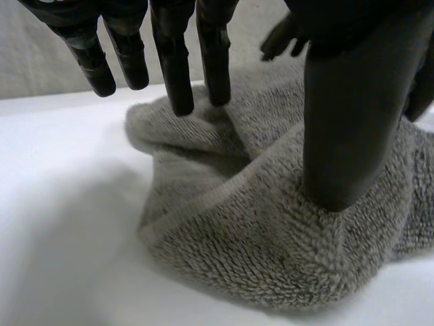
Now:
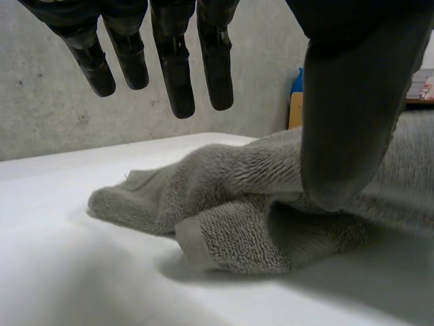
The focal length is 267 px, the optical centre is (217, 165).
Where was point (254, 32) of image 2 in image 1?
out of view
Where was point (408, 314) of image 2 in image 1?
out of view
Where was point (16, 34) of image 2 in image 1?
out of view
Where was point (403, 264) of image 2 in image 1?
out of view
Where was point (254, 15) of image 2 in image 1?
out of view
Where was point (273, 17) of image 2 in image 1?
out of view
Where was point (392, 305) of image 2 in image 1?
out of view
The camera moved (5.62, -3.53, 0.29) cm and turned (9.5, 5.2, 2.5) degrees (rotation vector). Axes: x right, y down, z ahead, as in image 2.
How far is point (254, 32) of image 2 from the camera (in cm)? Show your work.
Match in image 1: out of view, so can't triangulate
Depth ≈ 104.7 cm
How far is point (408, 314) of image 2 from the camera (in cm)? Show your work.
Match in image 1: out of view, so can't triangulate
Depth ≈ 16.7 cm
